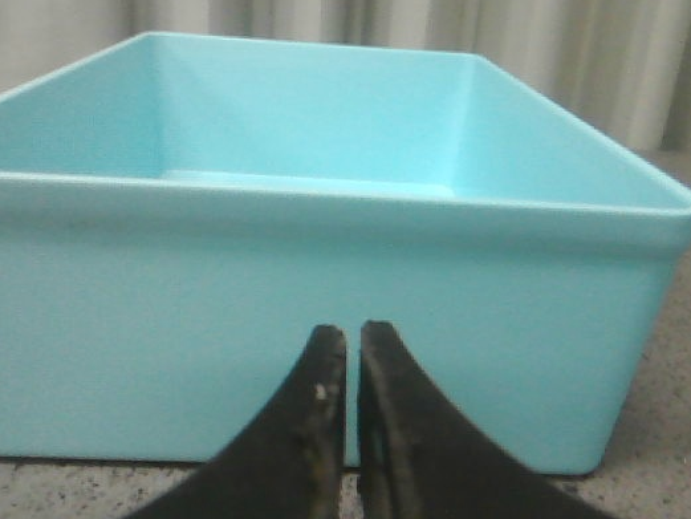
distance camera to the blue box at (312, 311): 8in
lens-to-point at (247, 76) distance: 18in
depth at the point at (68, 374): 8in
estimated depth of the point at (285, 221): 7in
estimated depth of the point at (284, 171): 19in
